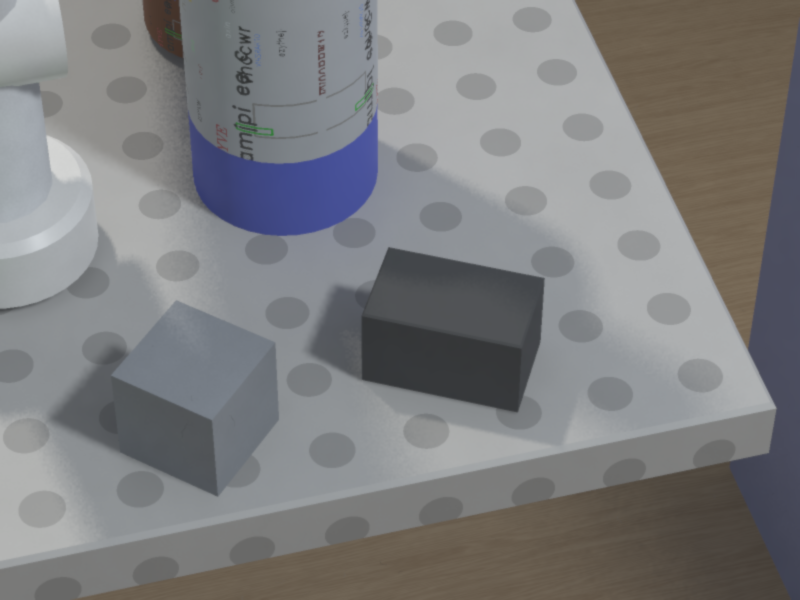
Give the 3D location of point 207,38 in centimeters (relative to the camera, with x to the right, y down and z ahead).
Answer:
(-7.2, -9.8, 93.6)

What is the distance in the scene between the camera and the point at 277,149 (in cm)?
96.3

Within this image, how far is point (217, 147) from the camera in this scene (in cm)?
97.5

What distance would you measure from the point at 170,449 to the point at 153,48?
9.49 inches

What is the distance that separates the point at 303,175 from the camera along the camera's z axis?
0.975 metres

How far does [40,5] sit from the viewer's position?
88.3 cm

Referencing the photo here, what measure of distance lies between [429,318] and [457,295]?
0.052ft

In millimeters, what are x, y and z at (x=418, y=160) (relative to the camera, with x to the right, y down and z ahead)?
(8, -58, 1028)

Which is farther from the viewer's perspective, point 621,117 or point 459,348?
point 621,117

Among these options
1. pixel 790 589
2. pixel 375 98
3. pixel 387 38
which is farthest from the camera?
pixel 790 589

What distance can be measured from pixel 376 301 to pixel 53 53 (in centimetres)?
14.9

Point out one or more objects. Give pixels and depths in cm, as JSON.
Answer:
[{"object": "box", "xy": [452, 329], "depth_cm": 91.2}]

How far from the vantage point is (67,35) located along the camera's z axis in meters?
1.082

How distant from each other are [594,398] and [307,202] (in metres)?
0.142

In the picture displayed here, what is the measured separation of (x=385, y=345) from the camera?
3.037ft

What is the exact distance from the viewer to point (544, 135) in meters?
1.039

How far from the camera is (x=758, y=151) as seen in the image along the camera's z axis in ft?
7.827

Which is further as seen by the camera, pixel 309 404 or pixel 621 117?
pixel 621 117
